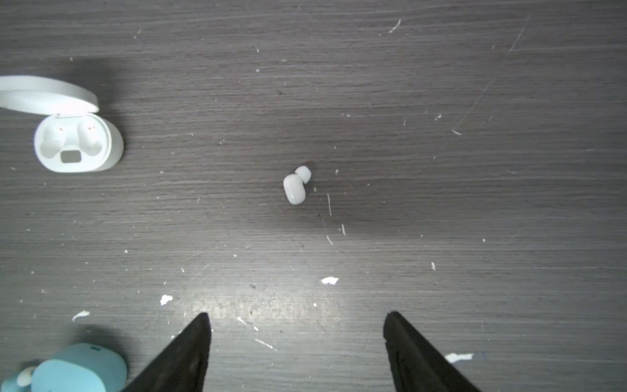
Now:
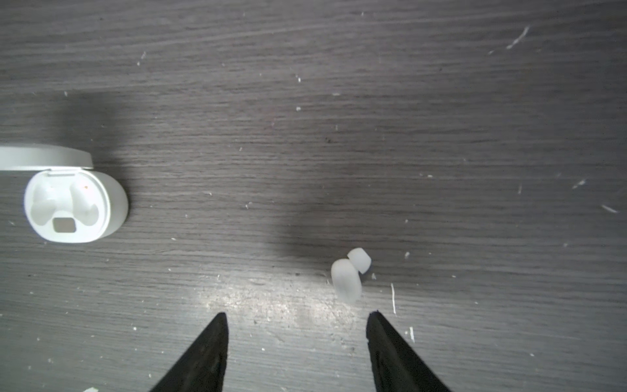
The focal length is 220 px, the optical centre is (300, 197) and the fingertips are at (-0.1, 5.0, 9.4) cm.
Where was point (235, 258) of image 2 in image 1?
[212, 184]
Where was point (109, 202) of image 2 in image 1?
[111, 138]
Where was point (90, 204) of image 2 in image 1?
[93, 142]
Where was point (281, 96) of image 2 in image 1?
[245, 62]
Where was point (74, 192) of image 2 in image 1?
[80, 131]
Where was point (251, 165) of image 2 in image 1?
[224, 111]
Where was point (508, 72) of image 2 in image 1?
[391, 47]
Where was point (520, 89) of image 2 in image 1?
[399, 57]
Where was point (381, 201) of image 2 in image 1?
[317, 134]
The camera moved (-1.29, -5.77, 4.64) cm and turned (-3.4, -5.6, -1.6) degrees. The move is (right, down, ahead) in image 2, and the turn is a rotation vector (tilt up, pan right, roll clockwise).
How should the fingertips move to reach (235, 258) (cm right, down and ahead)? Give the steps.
Match in image 1: (212, 184)
Lens distortion: small
Corrected for the turn = (212, 184) rotated by (3.4, 5.6, 1.6) degrees = (236, 169)
Disparity in y = 169 − 258 = -89 px
Pixels from centre = 169 − 197 = -28 px
Depth = (focal length × move down − pixels from centre × move ahead) ÷ disparity = (220 × (-5.77) − (-28) × 4.64) ÷ (-89) = (-1269.4 − (-129.92)) ÷ (-89) = -1139.48 ÷ (-89) = 12.8 cm
Right of the camera ≈ -3.8 cm
Down from the camera ≈ 3.3 cm
From the fingertips = (right, down, depth) − fingertips = (-3.8, 3.3, 12.8) − (-0.1, 5.0, 9.4) = (-3.7, -1.7, 3.4) cm
Would the fingertips close on that exact spot? no
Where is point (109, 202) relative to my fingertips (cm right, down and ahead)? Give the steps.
Match in image 1: (111, 138)
Lens distortion: small
Corrected for the turn = (111, 138) rotated by (3.4, 5.6, 1.6) degrees = (144, 124)
Disparity in y = 124 − 202 = -78 px
Pixels from centre = 124 − 197 = -73 px
Depth = (focal length × move down − pixels from centre × move ahead) ÷ disparity = (220 × (-5.77) − (-73) × 4.64) ÷ (-78) = (-1269.4 − (-338.72)) ÷ (-78) = -930.68 ÷ (-78) = 11.9 cm
Right of the camera = (x − centre x) × depth ÷ focal length = (109 − 300) × 11.9 ÷ 220 = -10.3 cm
Down from the camera = (y − centre y) × depth ÷ focal length = (202 − 197) × 11.9 ÷ 220 = 0.3 cm
From the fingertips = (right, down, depth) − fingertips = (-10.3, 0.3, 11.9) − (-0.1, 5.0, 9.4) = (-10.2, -4.7, 2.5) cm
Would the fingertips close on that exact spot? no
